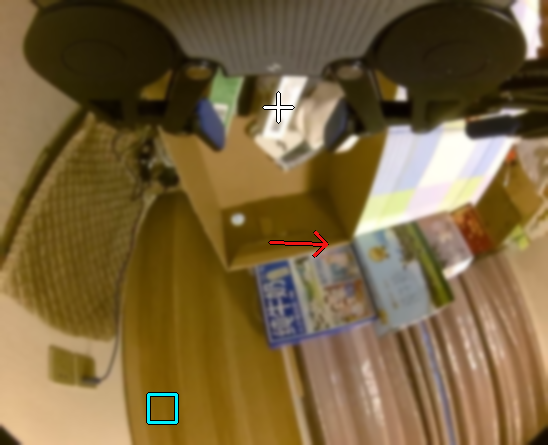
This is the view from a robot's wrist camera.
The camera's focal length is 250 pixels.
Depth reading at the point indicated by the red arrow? 41.5 centimeters.
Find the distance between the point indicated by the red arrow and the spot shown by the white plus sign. 24.1 centimeters.
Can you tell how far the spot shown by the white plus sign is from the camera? 26.3 centimeters.
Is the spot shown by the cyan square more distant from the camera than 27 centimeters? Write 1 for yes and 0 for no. 1
